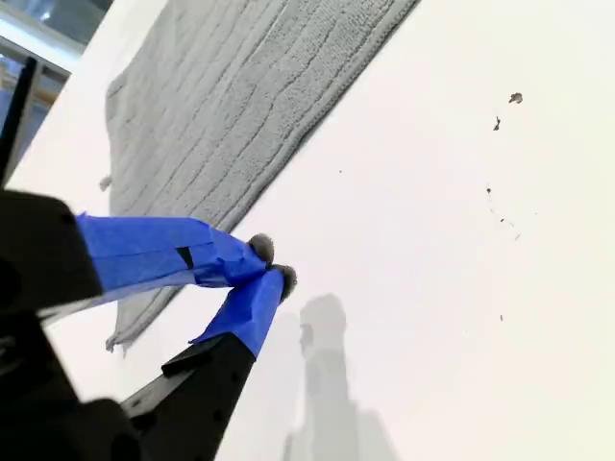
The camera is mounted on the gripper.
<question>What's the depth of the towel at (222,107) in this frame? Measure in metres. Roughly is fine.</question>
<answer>Maybe 0.25 metres.</answer>
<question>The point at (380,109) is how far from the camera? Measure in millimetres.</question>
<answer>I'd say 163 millimetres.</answer>
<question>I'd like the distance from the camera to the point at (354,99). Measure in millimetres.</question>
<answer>176 millimetres or so.</answer>
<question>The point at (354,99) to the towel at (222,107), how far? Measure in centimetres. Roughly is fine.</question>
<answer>Around 10 centimetres, point to point.</answer>
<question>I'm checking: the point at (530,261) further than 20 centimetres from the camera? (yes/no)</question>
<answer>No.</answer>
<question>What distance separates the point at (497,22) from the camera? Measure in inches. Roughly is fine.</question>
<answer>Close to 5 inches.</answer>
